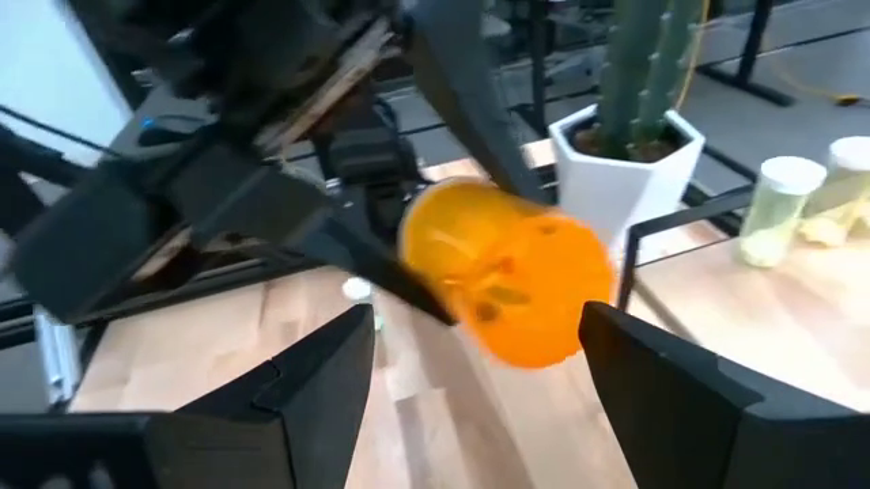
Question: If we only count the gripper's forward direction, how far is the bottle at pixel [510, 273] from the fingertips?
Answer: about 1.9 centimetres

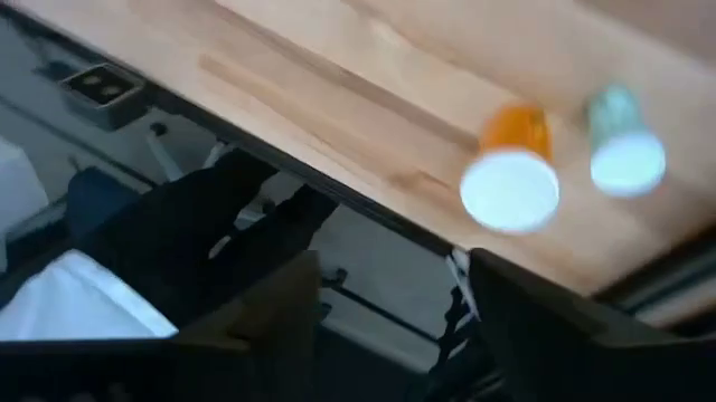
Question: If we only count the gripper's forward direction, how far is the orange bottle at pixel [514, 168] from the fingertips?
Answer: about 6.6 centimetres

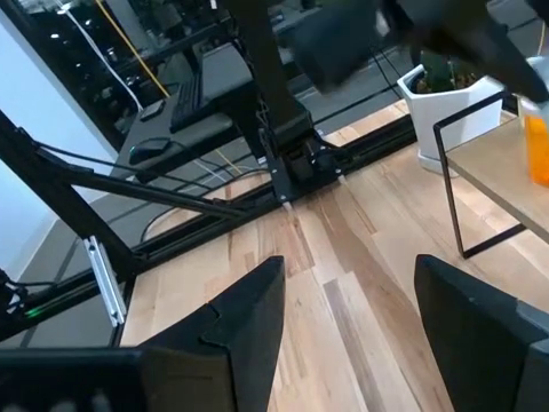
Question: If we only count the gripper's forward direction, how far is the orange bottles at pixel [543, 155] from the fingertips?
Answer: about 16.6 centimetres

